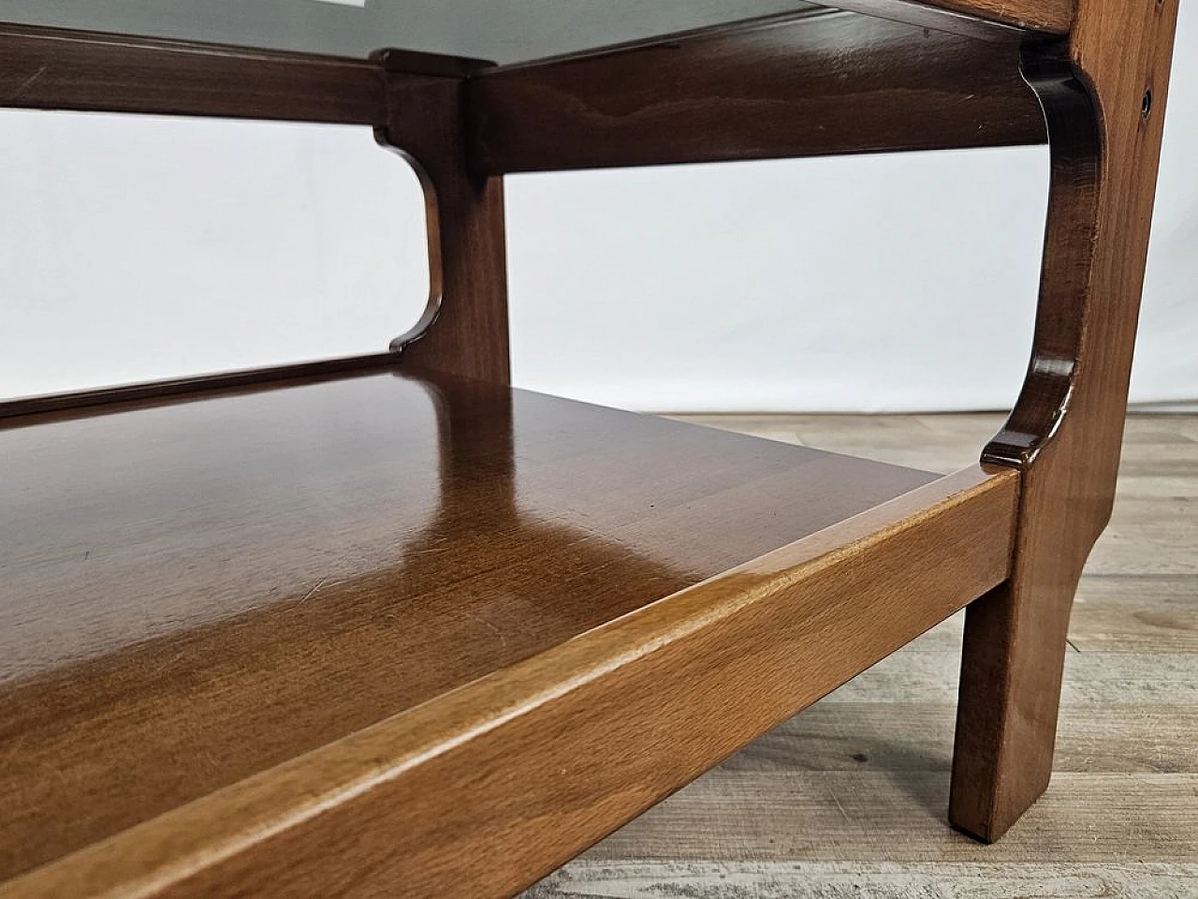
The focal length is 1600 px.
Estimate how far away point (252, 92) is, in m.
0.959
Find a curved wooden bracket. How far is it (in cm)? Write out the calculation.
Pixel: (1058, 255)
Edge pixels: (1033, 463), (1065, 46)
Size in the image = sqrt((1065 - 1033)^2 + (463 - 46)^2) = 418 px
True size: about 19.0 cm
Depth = focal length * true size / size in the image = 1600 * 19.0 / 418 = 72.7 cm
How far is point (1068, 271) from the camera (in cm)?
72.9
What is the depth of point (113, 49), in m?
0.894
